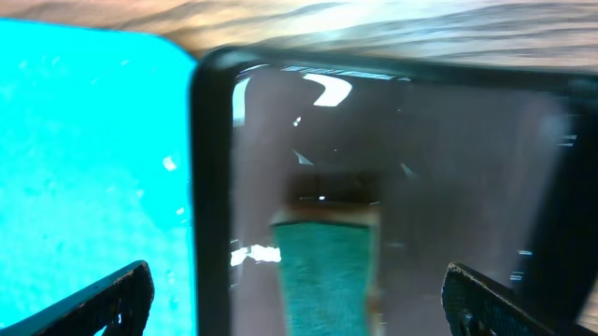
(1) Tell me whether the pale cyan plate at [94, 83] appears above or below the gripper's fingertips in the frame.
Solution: above
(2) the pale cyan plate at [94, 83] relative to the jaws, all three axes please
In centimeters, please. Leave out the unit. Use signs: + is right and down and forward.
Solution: -13.1, -4.0, 12.7
